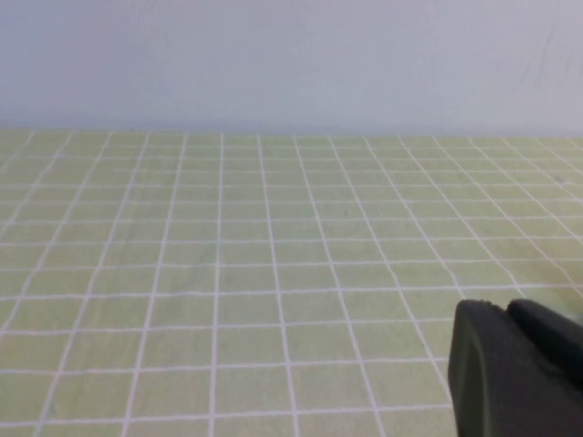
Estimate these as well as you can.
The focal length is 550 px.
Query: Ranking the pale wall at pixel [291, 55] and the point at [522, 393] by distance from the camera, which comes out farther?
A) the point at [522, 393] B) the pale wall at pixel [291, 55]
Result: B) the pale wall at pixel [291, 55]
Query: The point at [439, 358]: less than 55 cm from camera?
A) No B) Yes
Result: B) Yes
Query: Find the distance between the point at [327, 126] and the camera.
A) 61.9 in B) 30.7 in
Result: B) 30.7 in
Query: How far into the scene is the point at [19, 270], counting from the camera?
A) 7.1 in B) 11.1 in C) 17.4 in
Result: C) 17.4 in
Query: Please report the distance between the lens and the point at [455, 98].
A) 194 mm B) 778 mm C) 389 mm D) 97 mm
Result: B) 778 mm
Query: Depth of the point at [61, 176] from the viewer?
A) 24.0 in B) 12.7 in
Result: A) 24.0 in
